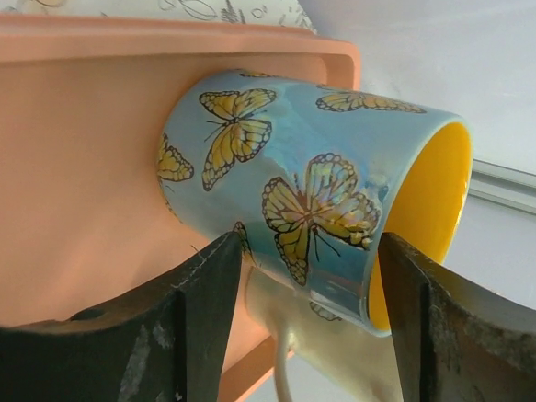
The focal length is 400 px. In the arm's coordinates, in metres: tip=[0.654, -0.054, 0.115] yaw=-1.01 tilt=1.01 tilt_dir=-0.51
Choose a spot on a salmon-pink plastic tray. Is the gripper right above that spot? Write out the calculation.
Salmon-pink plastic tray: at (51, 91)
Where the gripper would land: (171, 180)
Gap right in the image: about -0.041 m
Gap up in the image: about 0.052 m
Image right, in the arm's axes = (cos(yaw), sin(yaw)) = (cos(-1.01), sin(-1.01)) = (0.532, -0.847)
Image up, in the arm's axes = (-sin(yaw), cos(yaw)) = (0.847, 0.532)
Move = gap right * image right + gap up * image up = -0.041 * (0.532, -0.847) + 0.052 * (0.847, 0.532) = (0.022, 0.062) m
New position = tip + move = (0.654, -0.054) + (0.022, 0.062) = (0.676, 0.008) m
Length of the move = sqrt(0.022^2 + 0.062^2) = 0.066 m
Lined up (within 0.02 m)? 0.066 >= 0.02, so no
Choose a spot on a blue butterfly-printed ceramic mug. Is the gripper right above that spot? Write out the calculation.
Blue butterfly-printed ceramic mug: at (305, 165)
Where the gripper would land: (171, 180)
Gap right in the image: about 0.001 m
Gap up in the image: about 0.028 m
Image right, in the arm's axes = (cos(yaw), sin(yaw)) = (cos(-1.01), sin(-1.01)) = (0.532, -0.847)
Image up, in the arm's axes = (-sin(yaw), cos(yaw)) = (0.847, 0.532)
Move = gap right * image right + gap up * image up = 0.001 * (0.532, -0.847) + 0.028 * (0.847, 0.532) = (0.024, 0.014) m
New position = tip + move = (0.654, -0.054) + (0.024, 0.014) = (0.678, -0.040) m
Length of the move = sqrt(0.024^2 + 0.014^2) = 0.028 m
Lined up (within 0.02 m)? 0.028 >= 0.02, so no
